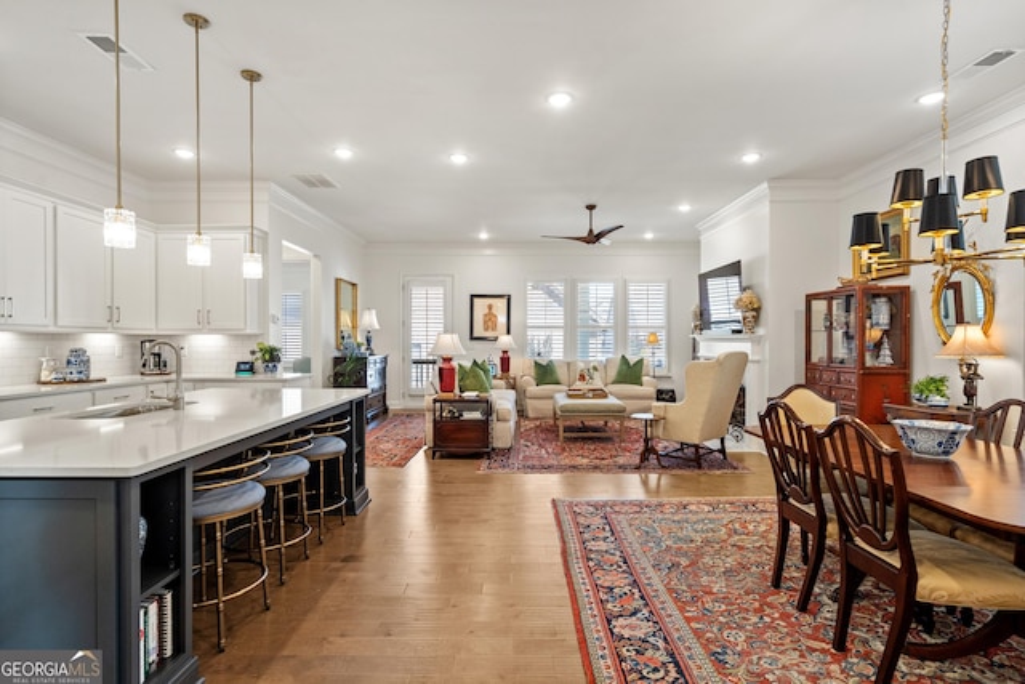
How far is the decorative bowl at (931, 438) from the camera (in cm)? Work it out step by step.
Endpoints: (891, 423), (972, 428)
Physical span ≈ 36.7 cm
Apparent span = √((972 - 891)² + (428 - 423)²) = 81 px
Focal length ≈ 510 px
Depth = focal length × physical span / apparent span = 510 × 36.7 / 81 = 231.1 cm
